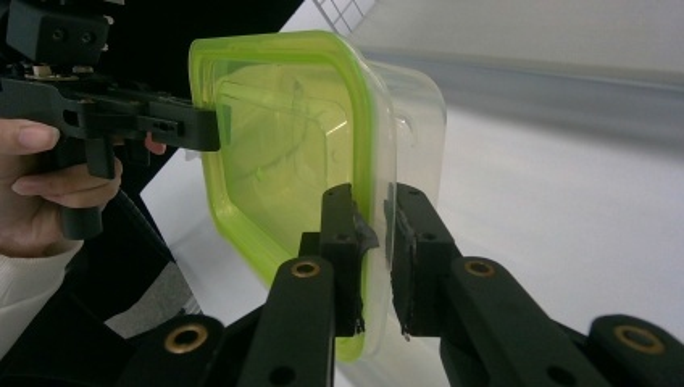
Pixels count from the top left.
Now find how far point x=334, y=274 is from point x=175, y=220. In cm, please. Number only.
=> 40
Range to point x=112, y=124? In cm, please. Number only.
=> 19
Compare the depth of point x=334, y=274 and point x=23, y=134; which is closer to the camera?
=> point x=334, y=274
